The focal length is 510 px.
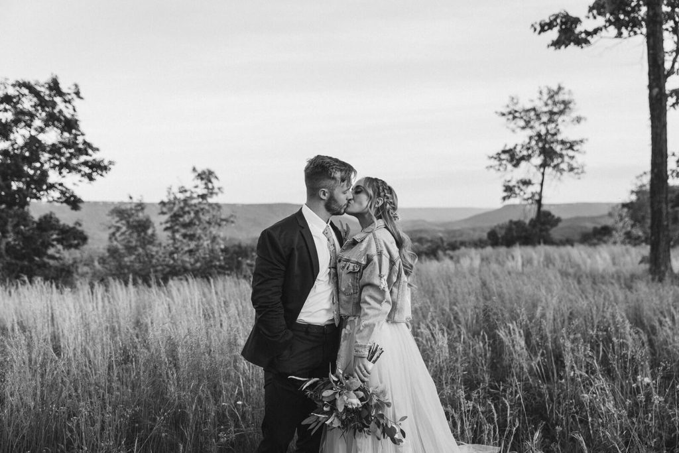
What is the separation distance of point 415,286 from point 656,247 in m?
8.87

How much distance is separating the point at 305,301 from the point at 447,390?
6.94 feet

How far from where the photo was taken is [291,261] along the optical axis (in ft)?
9.45

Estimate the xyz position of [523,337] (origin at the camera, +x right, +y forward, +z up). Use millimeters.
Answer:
(1876, 5211, -1136)

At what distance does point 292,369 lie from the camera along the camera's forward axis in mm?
2873

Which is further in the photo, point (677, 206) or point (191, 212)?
point (677, 206)

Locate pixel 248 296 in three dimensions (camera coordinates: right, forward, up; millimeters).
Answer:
(-1393, 7867, -1082)

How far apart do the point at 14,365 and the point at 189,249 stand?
9.02 metres

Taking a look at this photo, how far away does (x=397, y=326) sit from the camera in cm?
303

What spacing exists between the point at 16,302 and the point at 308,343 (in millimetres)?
5962

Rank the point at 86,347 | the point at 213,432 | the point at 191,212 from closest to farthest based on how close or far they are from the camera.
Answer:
the point at 213,432 → the point at 86,347 → the point at 191,212

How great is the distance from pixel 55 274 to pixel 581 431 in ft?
49.5

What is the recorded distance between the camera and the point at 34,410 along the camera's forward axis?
397 cm

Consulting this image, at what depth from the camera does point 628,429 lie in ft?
13.2

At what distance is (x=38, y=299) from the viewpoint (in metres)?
6.89

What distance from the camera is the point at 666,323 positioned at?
5832 millimetres

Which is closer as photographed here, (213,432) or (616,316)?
(213,432)

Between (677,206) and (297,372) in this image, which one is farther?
(677,206)

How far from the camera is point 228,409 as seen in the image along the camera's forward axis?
167 inches

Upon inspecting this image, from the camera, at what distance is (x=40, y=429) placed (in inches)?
154

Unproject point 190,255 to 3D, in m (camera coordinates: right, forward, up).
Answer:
(-3.82, 13.12, -0.73)

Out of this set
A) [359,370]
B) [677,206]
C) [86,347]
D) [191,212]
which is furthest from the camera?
[677,206]

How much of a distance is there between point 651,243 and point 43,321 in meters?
10.4
